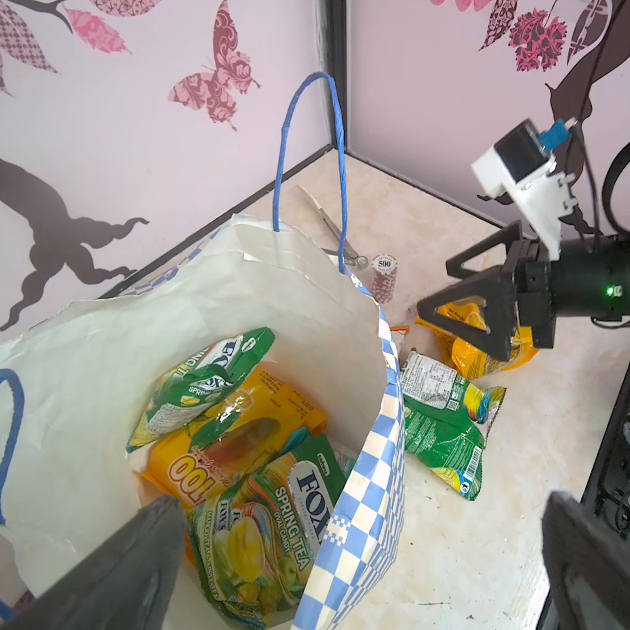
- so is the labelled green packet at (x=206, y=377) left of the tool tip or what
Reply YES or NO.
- YES.
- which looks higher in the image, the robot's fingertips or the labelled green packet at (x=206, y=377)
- The labelled green packet at (x=206, y=377) is higher in the image.
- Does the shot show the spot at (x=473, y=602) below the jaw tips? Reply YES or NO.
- YES.
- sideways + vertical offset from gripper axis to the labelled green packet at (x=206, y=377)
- It's 142 millimetres left and 126 millimetres down.
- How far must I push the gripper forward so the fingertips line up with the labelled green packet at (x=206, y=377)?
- 223 millimetres along the approach axis.
